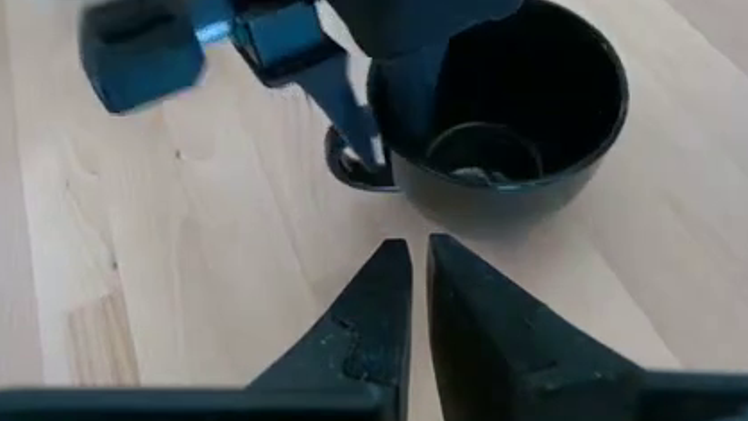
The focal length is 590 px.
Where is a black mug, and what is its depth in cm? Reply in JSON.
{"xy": [532, 92], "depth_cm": 30.0}
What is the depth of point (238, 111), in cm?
37.3
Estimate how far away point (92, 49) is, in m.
0.16
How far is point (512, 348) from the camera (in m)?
0.07
